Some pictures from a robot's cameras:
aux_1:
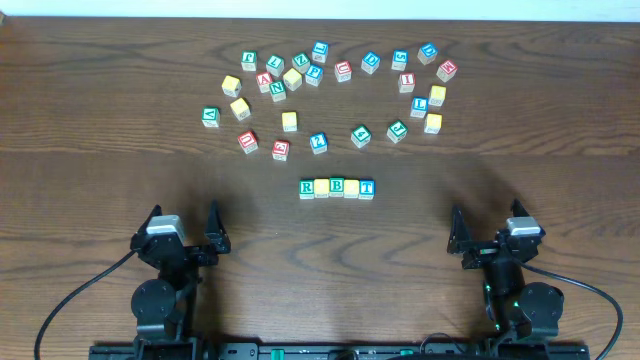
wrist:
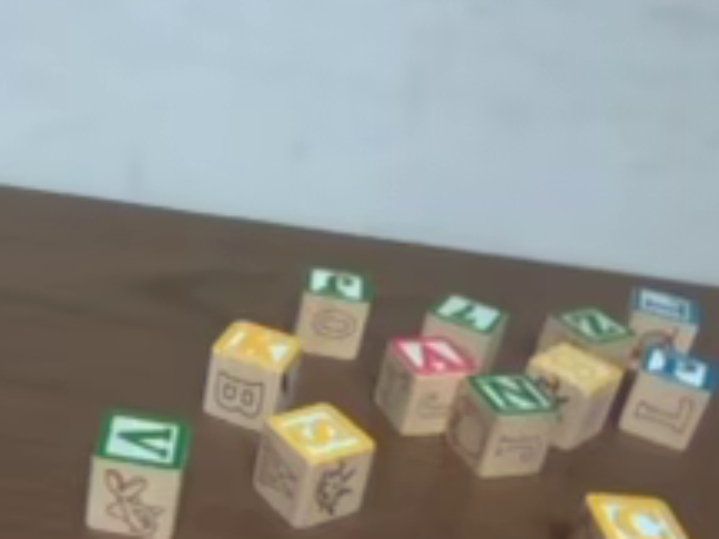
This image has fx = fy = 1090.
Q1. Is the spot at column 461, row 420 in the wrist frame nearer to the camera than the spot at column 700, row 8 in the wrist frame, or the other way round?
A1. the spot at column 461, row 420 in the wrist frame

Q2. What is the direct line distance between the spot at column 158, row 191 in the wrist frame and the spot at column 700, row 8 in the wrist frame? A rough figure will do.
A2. about 30 cm

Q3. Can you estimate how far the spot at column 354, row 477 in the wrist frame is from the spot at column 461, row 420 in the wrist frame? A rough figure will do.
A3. about 7 cm

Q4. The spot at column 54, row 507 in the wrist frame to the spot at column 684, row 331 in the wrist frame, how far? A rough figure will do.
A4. about 31 cm

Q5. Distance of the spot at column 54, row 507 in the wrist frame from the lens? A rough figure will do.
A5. about 36 cm

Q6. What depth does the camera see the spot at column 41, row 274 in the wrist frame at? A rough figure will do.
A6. about 52 cm

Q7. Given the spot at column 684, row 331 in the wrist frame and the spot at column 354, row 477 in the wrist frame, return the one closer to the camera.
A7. the spot at column 354, row 477 in the wrist frame

